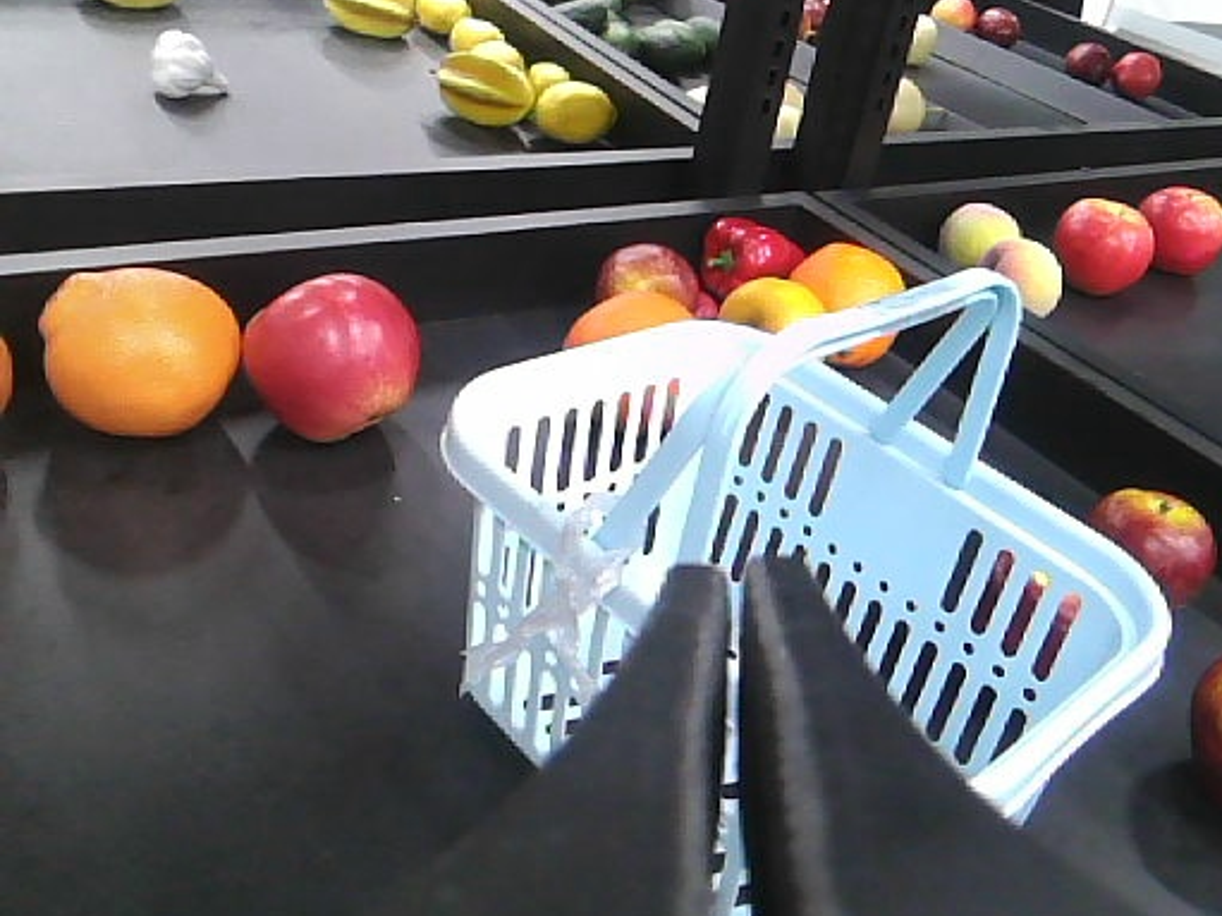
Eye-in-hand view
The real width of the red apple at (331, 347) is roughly 95 millimeters.
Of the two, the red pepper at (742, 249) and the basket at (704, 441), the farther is the red pepper.
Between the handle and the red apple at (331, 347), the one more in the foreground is the handle.
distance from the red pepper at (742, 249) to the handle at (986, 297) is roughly 478 millimeters
